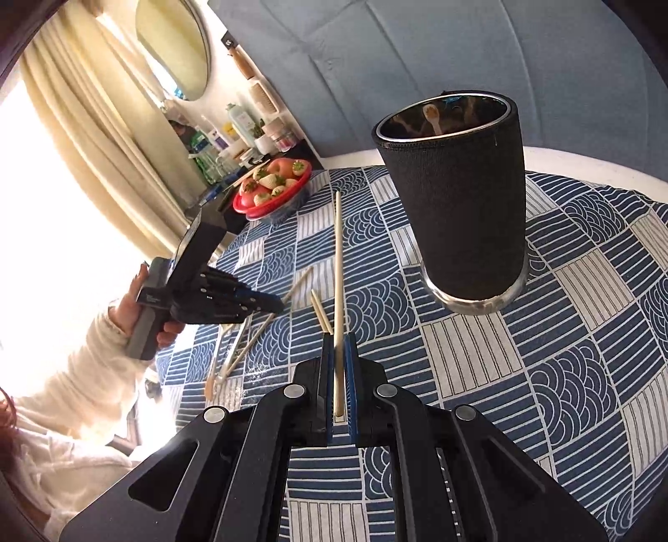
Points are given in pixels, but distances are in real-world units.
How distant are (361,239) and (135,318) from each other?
31.5 centimetres

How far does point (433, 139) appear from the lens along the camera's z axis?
0.371 feet

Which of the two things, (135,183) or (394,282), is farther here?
(135,183)

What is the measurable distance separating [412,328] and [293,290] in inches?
7.07

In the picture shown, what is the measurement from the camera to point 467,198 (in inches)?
5.23

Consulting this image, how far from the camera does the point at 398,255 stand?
11.74 inches

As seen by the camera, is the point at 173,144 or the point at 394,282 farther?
the point at 173,144

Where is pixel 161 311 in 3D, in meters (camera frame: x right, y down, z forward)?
(-0.195, 0.039, 0.244)

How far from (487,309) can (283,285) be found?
0.897ft

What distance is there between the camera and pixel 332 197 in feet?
1.561

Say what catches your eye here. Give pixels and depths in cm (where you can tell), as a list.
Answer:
- black holder cup [454, 200]: 13.7 cm
- worktop [585, 333]

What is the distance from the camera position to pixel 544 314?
0.544ft

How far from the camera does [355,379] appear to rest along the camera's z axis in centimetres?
8.4

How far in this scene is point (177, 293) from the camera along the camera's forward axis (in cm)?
22.5

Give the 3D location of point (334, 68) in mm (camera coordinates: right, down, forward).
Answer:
(3, -418, 388)

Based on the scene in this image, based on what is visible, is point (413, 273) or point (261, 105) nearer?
point (413, 273)

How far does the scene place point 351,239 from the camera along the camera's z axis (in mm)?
361

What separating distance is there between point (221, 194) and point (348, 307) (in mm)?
588
